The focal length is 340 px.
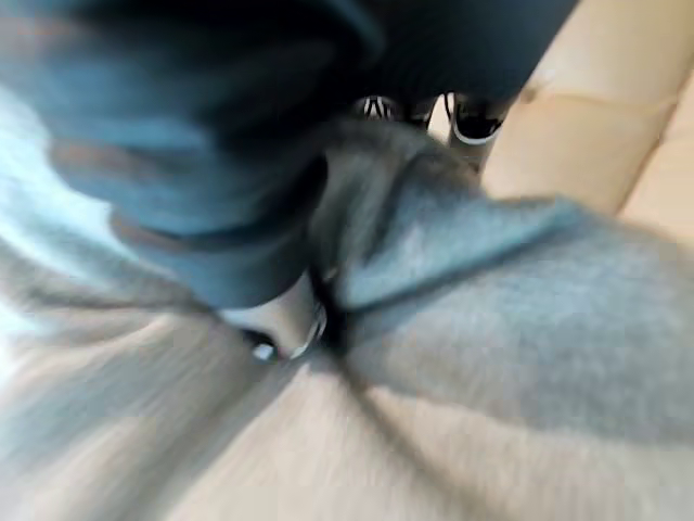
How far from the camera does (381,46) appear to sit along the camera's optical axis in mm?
67

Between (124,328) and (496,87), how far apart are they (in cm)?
11.1

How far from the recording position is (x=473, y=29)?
69mm

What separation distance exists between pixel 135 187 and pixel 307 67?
0.140ft

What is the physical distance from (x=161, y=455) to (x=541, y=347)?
99 mm

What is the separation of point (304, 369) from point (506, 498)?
55 mm

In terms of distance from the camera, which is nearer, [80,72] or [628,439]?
[80,72]

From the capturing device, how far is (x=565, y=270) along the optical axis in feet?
0.30

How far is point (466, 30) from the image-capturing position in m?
0.07

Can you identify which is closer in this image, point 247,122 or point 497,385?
point 247,122

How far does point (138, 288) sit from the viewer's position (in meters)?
0.09

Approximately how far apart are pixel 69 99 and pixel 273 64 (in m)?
0.04

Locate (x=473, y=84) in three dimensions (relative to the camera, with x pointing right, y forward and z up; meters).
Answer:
(0.034, 0.082, 0.046)

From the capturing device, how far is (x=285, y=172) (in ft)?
0.23

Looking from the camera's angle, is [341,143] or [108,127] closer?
[108,127]

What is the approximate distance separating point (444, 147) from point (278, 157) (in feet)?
0.22

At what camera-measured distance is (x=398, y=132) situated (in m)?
0.10

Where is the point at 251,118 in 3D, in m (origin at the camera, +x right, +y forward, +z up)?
(-0.014, 0.061, 0.028)

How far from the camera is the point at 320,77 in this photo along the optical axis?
0.221 feet

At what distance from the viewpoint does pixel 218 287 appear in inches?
3.19

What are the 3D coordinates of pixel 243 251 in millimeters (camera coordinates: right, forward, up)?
(-19, 74, 6)
